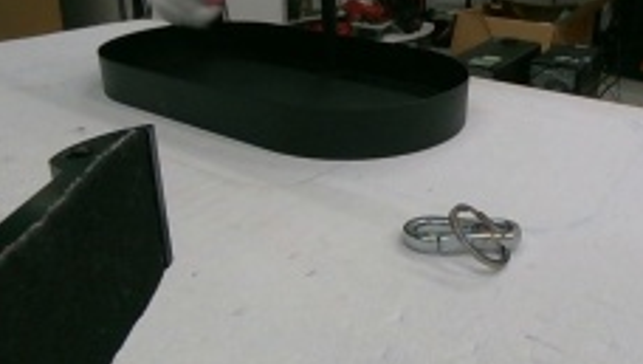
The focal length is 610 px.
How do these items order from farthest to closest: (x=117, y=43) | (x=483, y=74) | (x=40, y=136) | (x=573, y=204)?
(x=483, y=74), (x=117, y=43), (x=40, y=136), (x=573, y=204)

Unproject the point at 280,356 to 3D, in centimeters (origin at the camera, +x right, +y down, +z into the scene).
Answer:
(-1.2, 5.6, 20.6)

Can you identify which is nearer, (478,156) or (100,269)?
(100,269)

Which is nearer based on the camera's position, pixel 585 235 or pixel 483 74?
pixel 585 235

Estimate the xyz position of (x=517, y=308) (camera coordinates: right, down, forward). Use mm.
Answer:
(71, 46, 219)

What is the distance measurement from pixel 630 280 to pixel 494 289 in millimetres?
54

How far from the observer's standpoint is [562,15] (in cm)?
250.3

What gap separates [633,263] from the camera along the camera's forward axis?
0.240 metres

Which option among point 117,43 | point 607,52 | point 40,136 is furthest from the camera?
point 607,52

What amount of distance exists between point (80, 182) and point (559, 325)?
0.181m

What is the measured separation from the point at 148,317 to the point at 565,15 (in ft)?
8.607

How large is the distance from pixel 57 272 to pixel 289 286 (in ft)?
0.565

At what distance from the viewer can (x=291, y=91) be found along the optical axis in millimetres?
464

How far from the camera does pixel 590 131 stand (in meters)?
0.372

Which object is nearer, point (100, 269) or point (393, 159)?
point (100, 269)

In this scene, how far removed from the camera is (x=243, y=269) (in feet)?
0.822

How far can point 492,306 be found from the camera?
221 millimetres

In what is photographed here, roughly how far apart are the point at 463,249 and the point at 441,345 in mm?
57

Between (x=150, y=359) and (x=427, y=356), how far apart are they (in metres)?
0.088

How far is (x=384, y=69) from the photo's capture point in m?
0.473

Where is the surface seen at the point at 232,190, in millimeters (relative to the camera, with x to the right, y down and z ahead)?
(-43, 4, 315)

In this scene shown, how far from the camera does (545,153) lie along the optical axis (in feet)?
1.121

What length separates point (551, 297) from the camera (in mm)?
223
